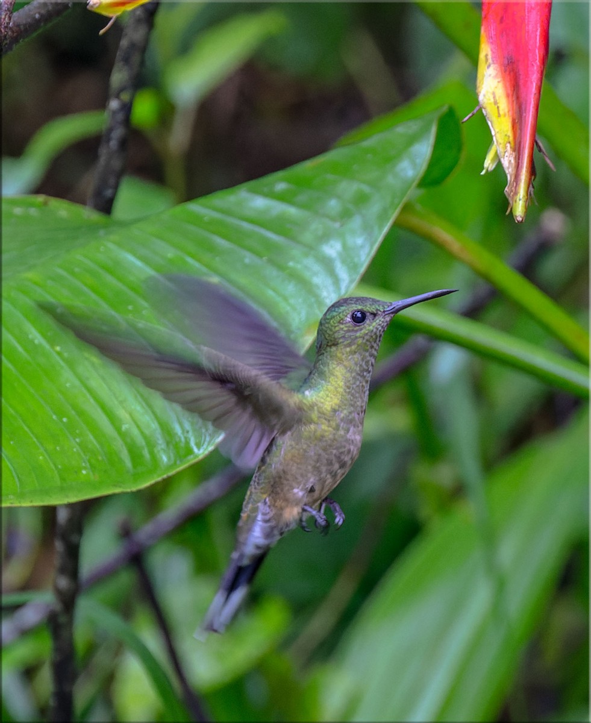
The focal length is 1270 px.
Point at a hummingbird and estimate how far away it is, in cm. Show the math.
Location: (262, 404)
Opposite edges: (216, 282), (305, 528)
Apparent size = √((305 − 216)² + (528 − 282)²) = 262 px
Actual size ≈ 7.0 cm
Distance = focal length × actual size / apparent size = 1270 × 7.0 / 262 = 33.9 cm
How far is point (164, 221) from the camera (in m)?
0.39
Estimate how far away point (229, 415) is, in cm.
33.7
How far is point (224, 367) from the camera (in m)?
0.33
